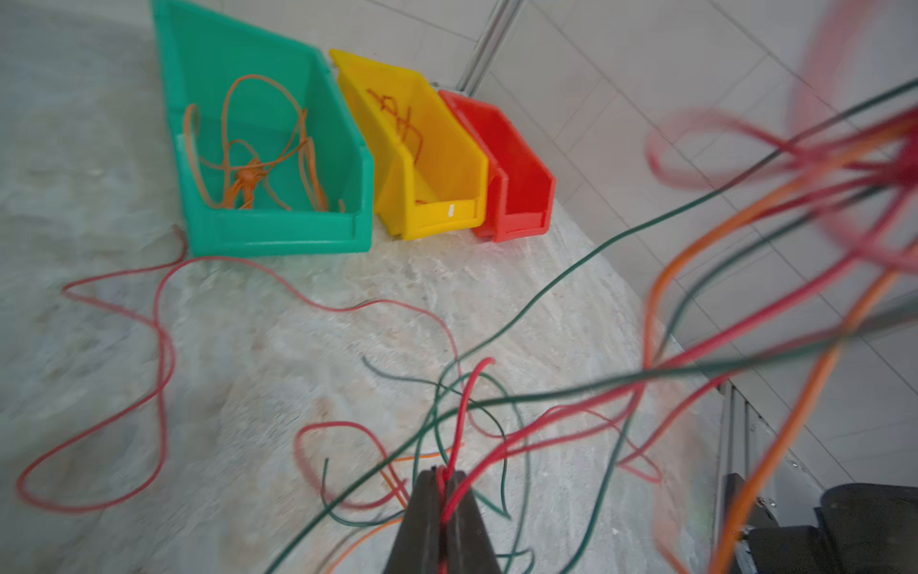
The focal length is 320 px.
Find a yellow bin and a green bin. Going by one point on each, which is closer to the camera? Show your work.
Yellow bin: at (431, 162), depth ≈ 38.9 cm
Green bin: at (212, 49), depth ≈ 25.0 cm
Compare the depths: 25.0 < 38.9
Closer: green bin
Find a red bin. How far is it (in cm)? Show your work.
Pixel: (521, 180)
Opposite edges: (489, 104), (522, 237)
Size in pixels = √((522 - 489)² + (237 - 104)²) = 137 px
Real size ≈ 18.5 cm
Distance = focal length · real size / size in pixels = 320 · 18.5 / 137 = 43.2 cm
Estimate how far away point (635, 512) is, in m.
0.299
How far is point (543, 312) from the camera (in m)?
0.390
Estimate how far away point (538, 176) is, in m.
0.427
